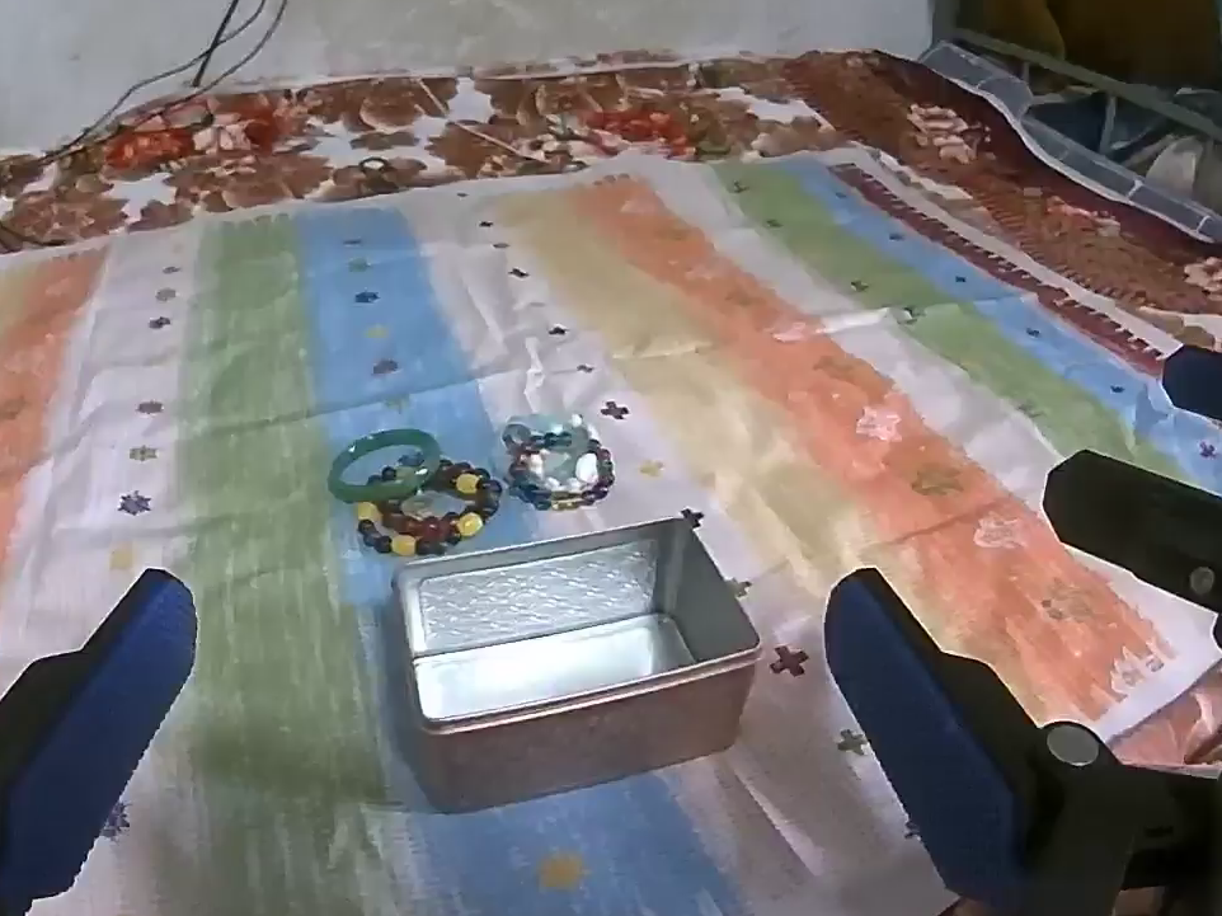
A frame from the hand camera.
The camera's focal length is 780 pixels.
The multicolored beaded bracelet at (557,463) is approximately 6.4 cm in width.
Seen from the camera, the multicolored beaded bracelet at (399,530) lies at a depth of 45.0 cm.
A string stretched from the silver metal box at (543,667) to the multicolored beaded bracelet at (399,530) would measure 13.1 cm.
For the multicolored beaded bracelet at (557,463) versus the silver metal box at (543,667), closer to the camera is the silver metal box.
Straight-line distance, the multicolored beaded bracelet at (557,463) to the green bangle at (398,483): 10.1 cm.
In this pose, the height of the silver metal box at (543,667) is 6.5 cm.
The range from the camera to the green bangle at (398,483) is 47.6 cm.
